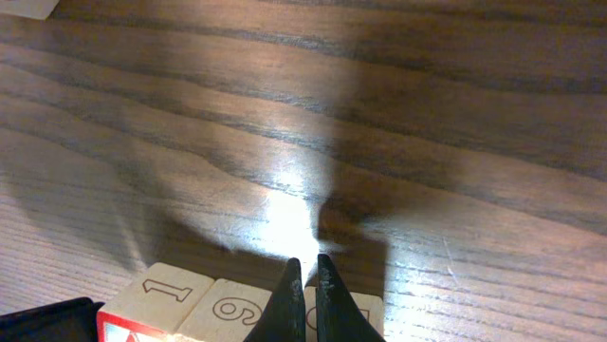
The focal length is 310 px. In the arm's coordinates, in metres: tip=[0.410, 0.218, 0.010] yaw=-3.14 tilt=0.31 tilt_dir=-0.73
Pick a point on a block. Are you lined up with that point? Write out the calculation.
Block: at (142, 316)
Where the gripper would land: (311, 255)
Gap right in the picture ~ -0.053 m
Gap up in the picture ~ -0.017 m
Picture right, in the arm's axes = (cos(yaw), sin(yaw)) = (cos(-3.14), sin(-3.14)) = (-1.000, -0.002)
Picture up, in the arm's axes = (-sin(yaw), cos(yaw)) = (0.002, -1.000)
Move = gap right * picture right + gap up * picture up = -0.053 * (-1.000, -0.002) + (-0.017) * (0.002, -1.000) = (0.053, 0.017) m
Goal = tip + move = (0.410, 0.218) + (0.053, 0.017) = (0.463, 0.235) m
Length of the move = sqrt(0.053**2 + 0.017**2) = 0.056 m
Lined up (within 0.02 m)? 0.056 >= 0.02, so no
